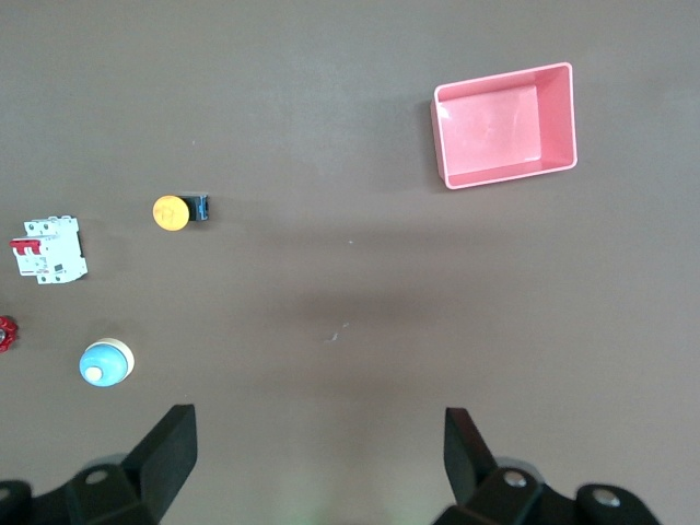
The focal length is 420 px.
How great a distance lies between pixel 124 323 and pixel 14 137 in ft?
0.874

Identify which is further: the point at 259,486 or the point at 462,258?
the point at 259,486

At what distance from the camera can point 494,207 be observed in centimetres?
54.0

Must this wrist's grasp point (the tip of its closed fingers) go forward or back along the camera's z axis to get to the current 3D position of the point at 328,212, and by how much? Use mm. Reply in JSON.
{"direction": "forward", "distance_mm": 378}

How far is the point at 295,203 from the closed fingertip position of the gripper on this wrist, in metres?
0.404

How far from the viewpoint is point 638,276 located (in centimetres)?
56.2

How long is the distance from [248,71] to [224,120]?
0.212 ft

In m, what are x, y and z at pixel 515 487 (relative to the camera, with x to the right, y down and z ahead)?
(0.039, 0.053, 0.101)

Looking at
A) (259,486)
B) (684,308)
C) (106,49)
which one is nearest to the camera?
(106,49)

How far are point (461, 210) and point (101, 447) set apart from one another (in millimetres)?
625

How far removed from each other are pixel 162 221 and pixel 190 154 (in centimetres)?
10.7

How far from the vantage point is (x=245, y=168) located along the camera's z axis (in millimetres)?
528

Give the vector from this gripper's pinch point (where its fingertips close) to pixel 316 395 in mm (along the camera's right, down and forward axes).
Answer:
(-41, 128, 441)

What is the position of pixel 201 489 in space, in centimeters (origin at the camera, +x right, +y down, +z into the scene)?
(-23.2, 34.6, 64.5)

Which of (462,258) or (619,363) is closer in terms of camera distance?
(462,258)

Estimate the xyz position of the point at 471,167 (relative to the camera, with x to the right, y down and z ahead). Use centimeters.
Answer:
(14.8, -12.0, 52.6)

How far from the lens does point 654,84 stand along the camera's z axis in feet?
1.654

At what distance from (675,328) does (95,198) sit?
79.5 cm

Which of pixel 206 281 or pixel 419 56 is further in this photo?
pixel 206 281

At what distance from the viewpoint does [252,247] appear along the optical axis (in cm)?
55.3

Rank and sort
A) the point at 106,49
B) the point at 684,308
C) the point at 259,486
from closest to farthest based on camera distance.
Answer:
the point at 106,49, the point at 684,308, the point at 259,486

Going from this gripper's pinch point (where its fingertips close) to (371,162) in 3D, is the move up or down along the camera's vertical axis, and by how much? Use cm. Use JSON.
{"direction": "up", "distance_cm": 18.6}

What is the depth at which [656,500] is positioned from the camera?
64.7 cm

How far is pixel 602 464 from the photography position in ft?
2.076

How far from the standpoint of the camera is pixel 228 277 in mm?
562

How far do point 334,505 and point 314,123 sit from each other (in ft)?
1.849

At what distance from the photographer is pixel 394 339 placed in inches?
22.99
